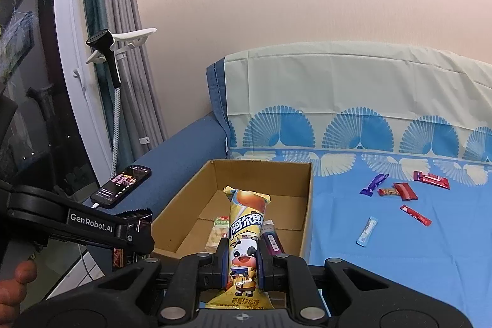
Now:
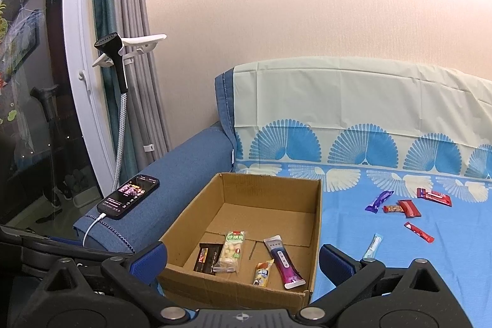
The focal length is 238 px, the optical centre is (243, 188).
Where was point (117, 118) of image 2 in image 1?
[112, 112]
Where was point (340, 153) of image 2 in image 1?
[334, 137]
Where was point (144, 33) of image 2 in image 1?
[136, 28]
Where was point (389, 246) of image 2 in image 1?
[384, 229]
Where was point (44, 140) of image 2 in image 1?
[42, 139]
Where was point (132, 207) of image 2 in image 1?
[124, 195]
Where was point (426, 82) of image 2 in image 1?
[419, 64]
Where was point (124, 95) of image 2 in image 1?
[117, 89]
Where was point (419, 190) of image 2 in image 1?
[415, 173]
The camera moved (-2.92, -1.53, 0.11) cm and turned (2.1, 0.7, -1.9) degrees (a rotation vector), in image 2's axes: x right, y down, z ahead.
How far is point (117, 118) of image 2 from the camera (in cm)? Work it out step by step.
Same point in image 1: (112, 112)
Lens distortion: too large to triangulate
Estimated depth ≈ 95.1 cm
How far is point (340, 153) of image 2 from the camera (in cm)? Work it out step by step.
Same point in image 1: (334, 137)
Lens distortion: too large to triangulate
Estimated depth ≈ 81.5 cm
